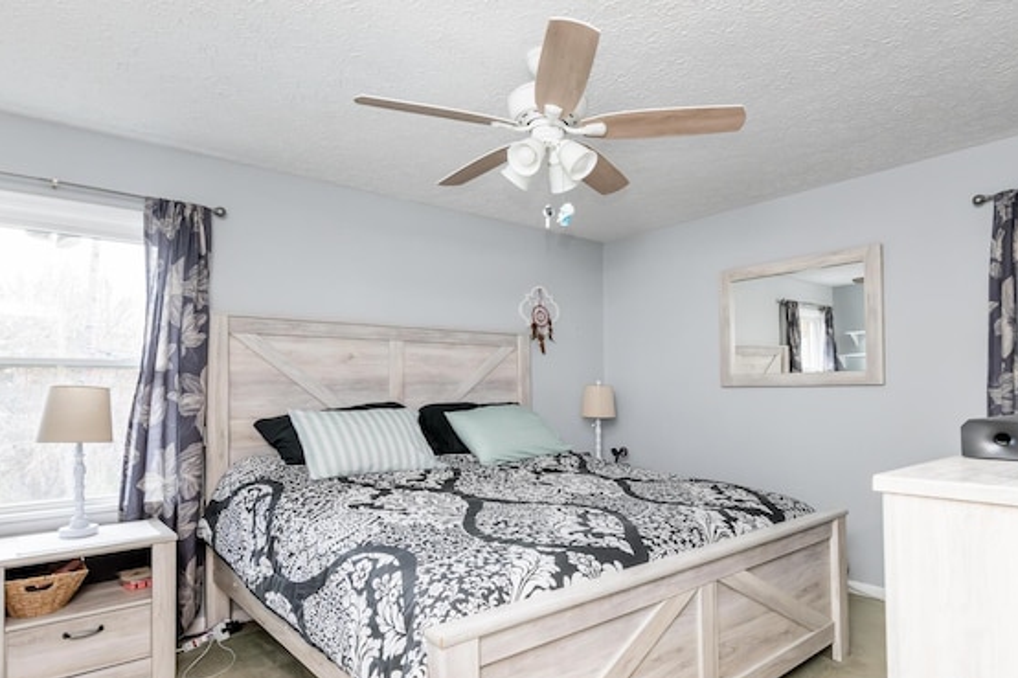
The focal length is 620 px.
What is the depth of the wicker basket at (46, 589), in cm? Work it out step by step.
Edge pixels: (4, 601), (88, 574)
Real size: about 32.5 cm
Size in the image = sqrt((88 - 4)^2 + (601 - 574)^2) = 88 px
Depth = focal length * real size / size in the image = 620 * 32.5 / 88 = 229.0 cm
